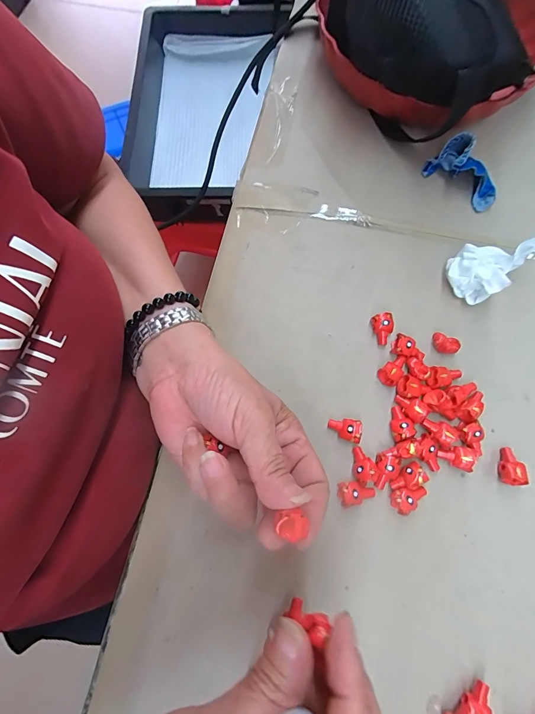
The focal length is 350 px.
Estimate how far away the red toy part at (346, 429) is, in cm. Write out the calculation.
Endpoints: (327, 428), (362, 428)
Actual size ≈ 2.7 cm
Size in the image = 362 - 327 = 35 px
Distance = focal length * actual size / size in the image = 350 * 2.7 / 35 = 27.0 cm
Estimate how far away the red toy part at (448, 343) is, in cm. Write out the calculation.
Endpoints: (431, 338), (460, 349)
Actual size ≈ 2.4 cm
Size in the image = sqrt((460 - 431)^2 + (349 - 338)^2) = 31 px
Distance = focal length * actual size / size in the image = 350 * 2.4 / 31 = 27.1 cm
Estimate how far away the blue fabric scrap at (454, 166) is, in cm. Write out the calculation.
Endpoints: (427, 160), (492, 205)
Actual size ≈ 7.4 cm
Size in the image = sqrt((492 - 427)^2 + (205 - 160)^2) = 79 px
Distance = focal length * actual size / size in the image = 350 * 7.4 / 79 = 32.8 cm
